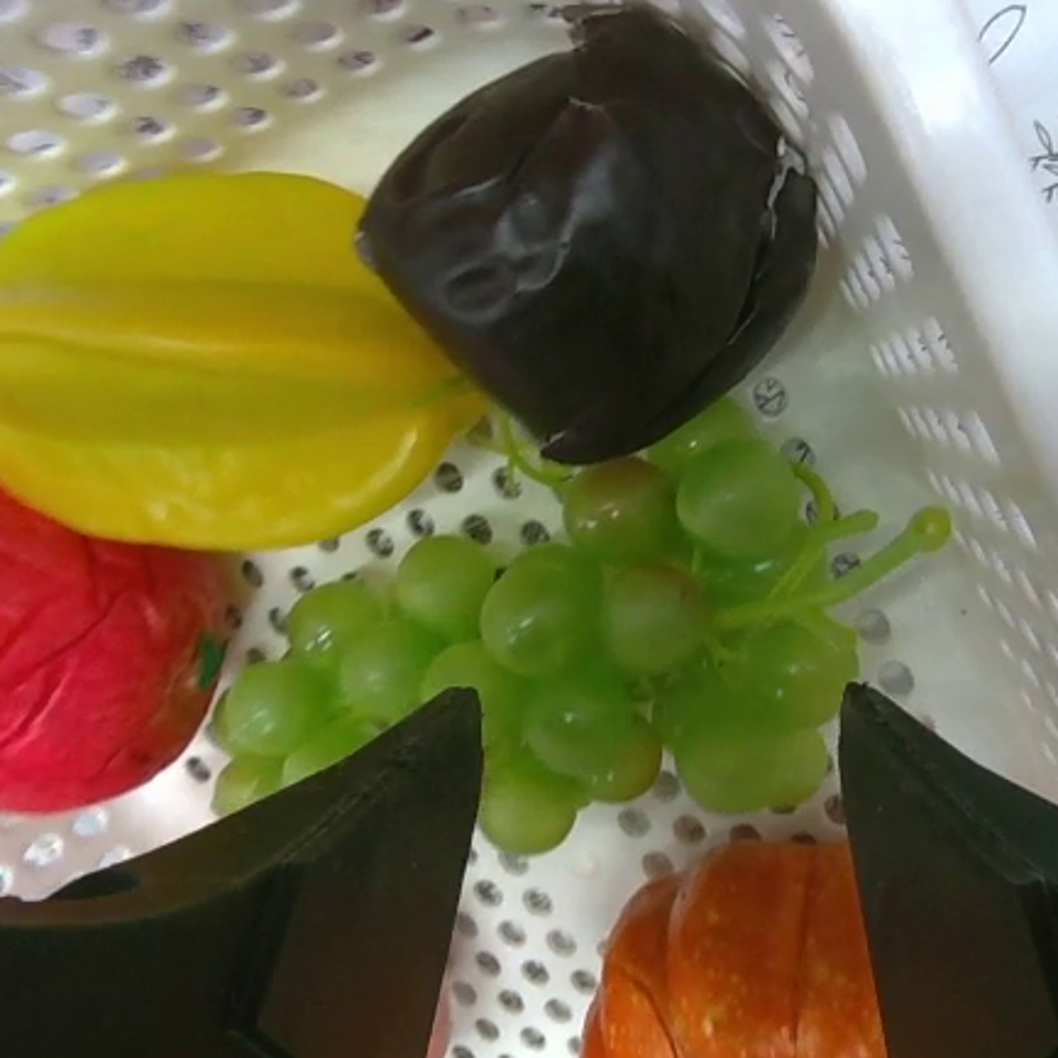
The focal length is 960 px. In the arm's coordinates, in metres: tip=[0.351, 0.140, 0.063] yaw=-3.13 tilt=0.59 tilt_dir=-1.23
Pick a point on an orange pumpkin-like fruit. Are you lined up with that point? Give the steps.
Orange pumpkin-like fruit: at (734, 1032)
Spot straight below the gripper: (678, 676)
Error right in the picture ≈ 0.013 m
Error up in the picture ≈ -0.055 m
Picture right, in the arm's axes = (cos(yaw), sin(yaw)) = (cos(-3.13), sin(-3.13)) = (-1.000, -0.012)
Picture up, in the arm's axes = (-sin(yaw), cos(yaw)) = (0.012, -1.000)
Move = error right · picture right + error up · picture up = 0.013 · (-1.000, -0.012) + (-0.055) · (0.012, -1.000) = (-0.014, 0.055) m
Goal = tip + move = (0.351, 0.140) + (-0.014, 0.055) = (0.337, 0.195) m
Distance to move = √((-0.014)² + 0.055²) = 0.057 m
Lined up (within 0.02 m)? 0.057 ≥ 0.02, so no
